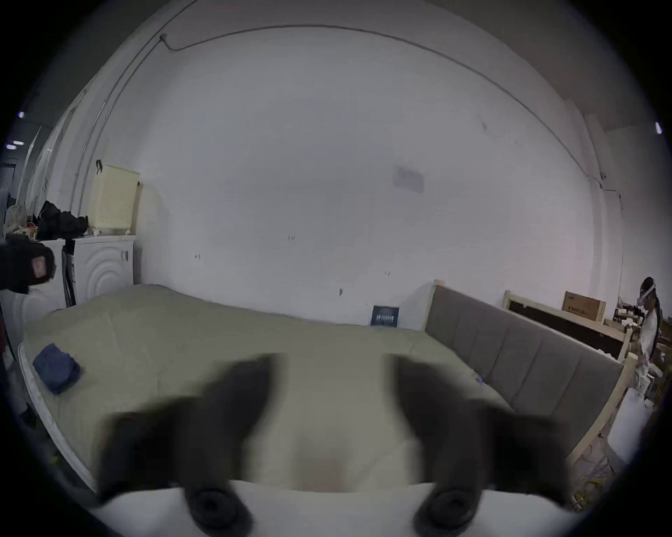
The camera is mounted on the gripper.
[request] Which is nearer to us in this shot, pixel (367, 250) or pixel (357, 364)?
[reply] pixel (357, 364)
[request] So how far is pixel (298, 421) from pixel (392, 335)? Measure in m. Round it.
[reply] 0.79
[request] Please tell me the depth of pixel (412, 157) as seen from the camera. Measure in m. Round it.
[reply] 1.16
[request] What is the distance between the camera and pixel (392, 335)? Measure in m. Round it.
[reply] 1.07
